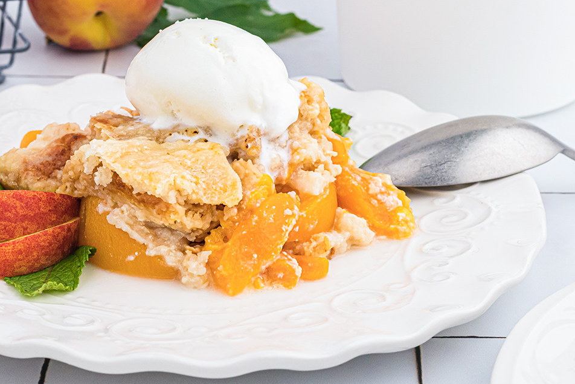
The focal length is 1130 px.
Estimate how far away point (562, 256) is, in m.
0.392
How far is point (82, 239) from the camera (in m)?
0.380
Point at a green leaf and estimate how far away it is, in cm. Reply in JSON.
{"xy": [226, 8], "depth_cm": 61.2}
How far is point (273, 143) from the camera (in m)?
0.386
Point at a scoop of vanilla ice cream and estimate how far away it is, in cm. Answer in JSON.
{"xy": [212, 80], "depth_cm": 37.6}
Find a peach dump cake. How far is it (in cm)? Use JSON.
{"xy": [213, 170], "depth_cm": 36.2}
